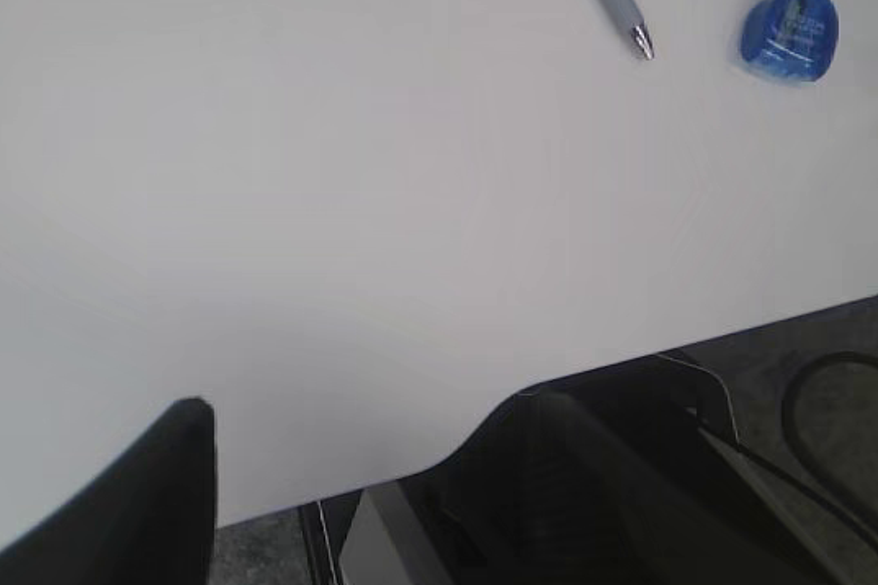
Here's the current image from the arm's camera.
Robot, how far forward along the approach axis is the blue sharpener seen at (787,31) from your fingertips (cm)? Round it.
27
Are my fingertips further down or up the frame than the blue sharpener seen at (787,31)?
down
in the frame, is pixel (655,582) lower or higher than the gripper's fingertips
lower
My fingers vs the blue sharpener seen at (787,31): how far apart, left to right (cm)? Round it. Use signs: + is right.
+19
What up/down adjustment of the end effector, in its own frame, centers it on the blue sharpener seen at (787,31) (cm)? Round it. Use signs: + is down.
-3
